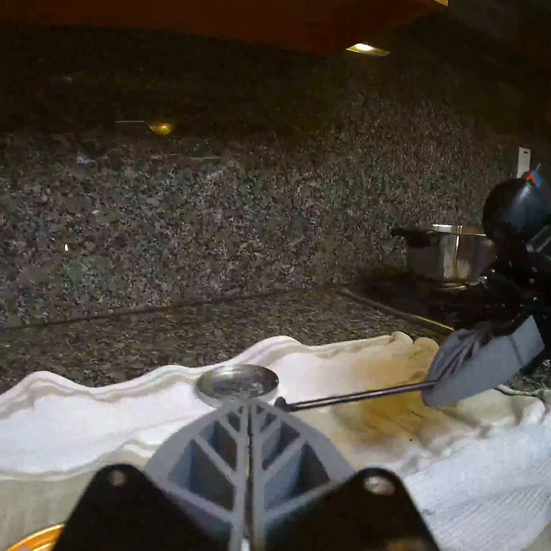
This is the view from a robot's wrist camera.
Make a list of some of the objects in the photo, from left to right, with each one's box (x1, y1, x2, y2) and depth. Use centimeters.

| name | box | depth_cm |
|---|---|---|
| small metal bowl | [195, 364, 279, 407] | 37.9 |
| stainless steel pot | [391, 224, 495, 283] | 61.3 |

